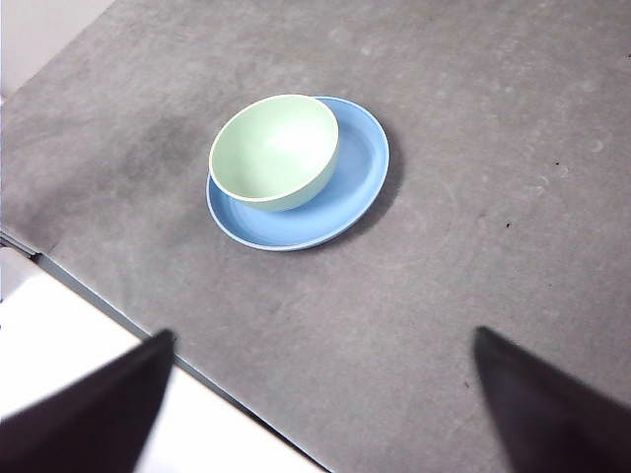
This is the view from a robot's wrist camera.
Say whether the arm needs to shift left or right to align with the green bowl at [272, 160].
(a) left
(b) right
Answer: (a)
Would you say the blue plate at [303, 227] is less than 60 cm from the gripper's fingertips?
(a) Yes
(b) No
Answer: (a)
Tell me the distance from the viewpoint to the green bowl at [272, 160].
(a) 93.5 cm
(b) 48.9 cm
Answer: (b)
